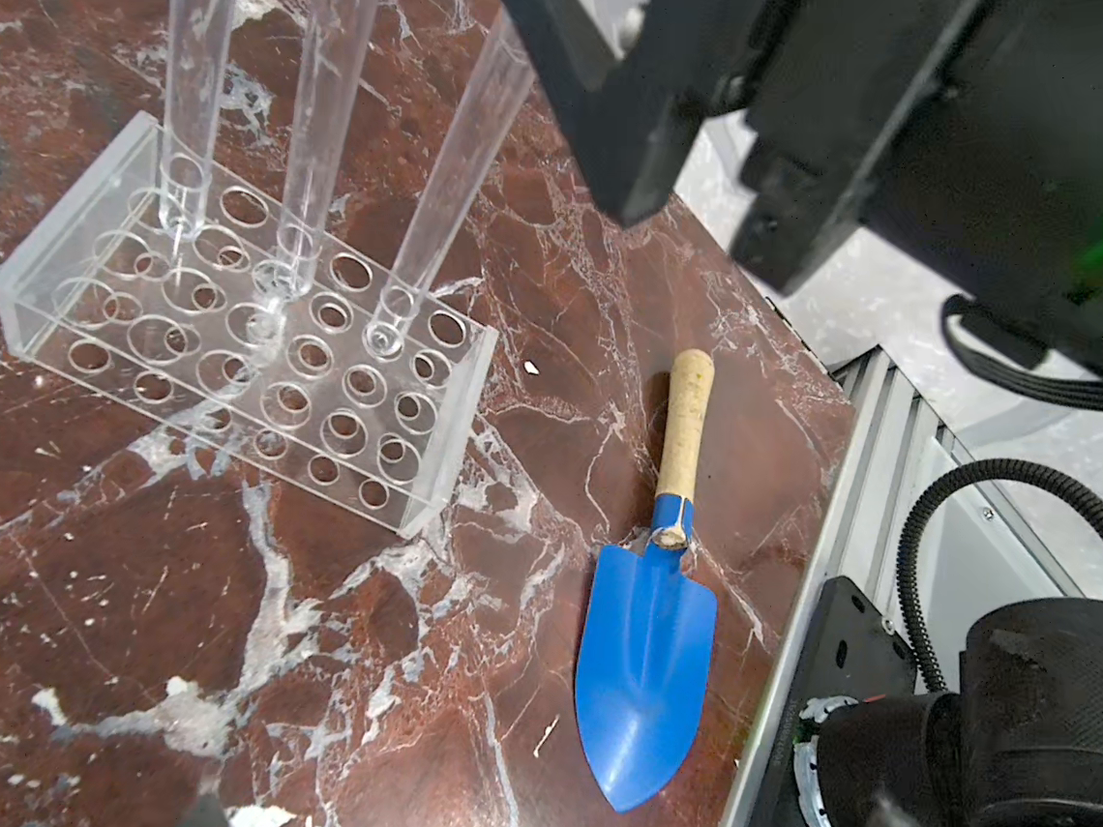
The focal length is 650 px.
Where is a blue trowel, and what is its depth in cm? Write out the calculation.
Location: (642, 664)
Edge pixels: (618, 812), (697, 349)
Span in pixels = sqrt((697 - 618)^2 + (812 - 349)^2) = 470 px
Physical span ≈ 21.0 cm
Depth = focal length * physical span / span in pixels = 650 * 21.0 / 470 = 29.0 cm
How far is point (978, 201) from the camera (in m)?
0.109
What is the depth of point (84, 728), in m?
0.174
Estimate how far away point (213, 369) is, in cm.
22.3
